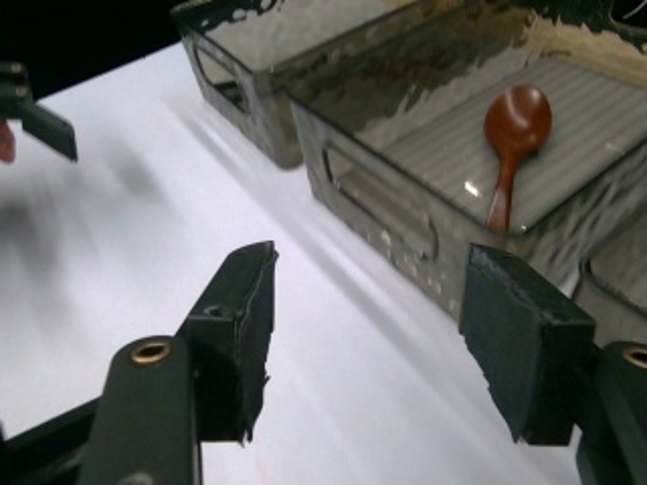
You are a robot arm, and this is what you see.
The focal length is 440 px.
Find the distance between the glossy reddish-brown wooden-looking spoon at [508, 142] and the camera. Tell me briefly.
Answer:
I'd say 27.6 cm.
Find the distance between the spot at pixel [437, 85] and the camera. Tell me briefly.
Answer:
I'd say 31.3 cm.
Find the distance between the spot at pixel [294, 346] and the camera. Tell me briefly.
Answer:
I'd say 22.0 cm.
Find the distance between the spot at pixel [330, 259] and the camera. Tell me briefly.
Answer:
I'd say 25.3 cm.
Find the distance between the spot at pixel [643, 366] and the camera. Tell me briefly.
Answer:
I'd say 6.4 cm.
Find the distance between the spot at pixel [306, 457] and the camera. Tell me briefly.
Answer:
I'd say 18.4 cm.
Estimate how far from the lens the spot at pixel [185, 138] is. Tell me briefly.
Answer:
Around 36.7 cm.
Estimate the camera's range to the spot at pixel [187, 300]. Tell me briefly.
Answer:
Roughly 25.2 cm.
